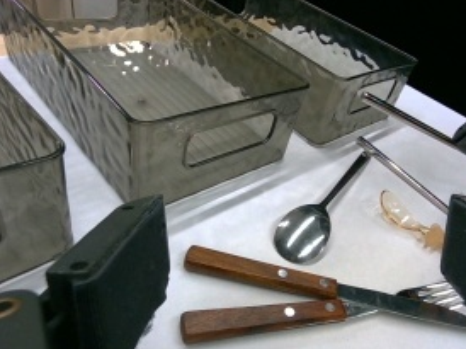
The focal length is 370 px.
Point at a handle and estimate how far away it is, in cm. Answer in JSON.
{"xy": [228, 322], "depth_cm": 20.3}
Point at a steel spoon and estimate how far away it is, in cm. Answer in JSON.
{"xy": [303, 228], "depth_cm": 26.9}
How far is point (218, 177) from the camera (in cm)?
28.8
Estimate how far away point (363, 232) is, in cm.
29.9
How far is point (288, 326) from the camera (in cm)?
21.4
